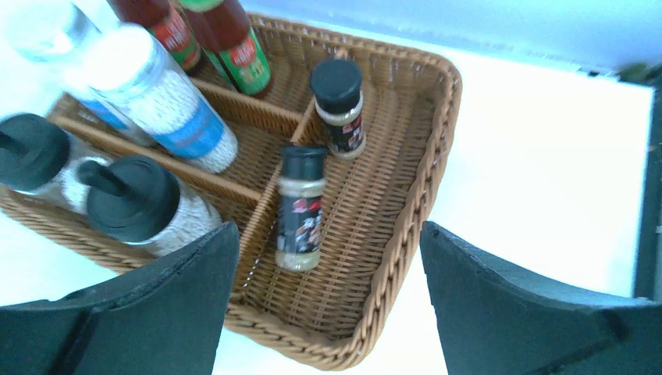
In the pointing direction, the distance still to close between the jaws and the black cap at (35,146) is 117 mm.
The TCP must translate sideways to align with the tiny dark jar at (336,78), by 5 mm right.
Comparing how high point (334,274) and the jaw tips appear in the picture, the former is lower.
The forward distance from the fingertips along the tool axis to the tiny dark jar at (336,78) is 148 mm.
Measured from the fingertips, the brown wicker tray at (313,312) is 175 mm away.
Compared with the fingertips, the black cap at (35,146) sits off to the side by 238 mm left.
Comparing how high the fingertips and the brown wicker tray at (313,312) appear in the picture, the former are higher.
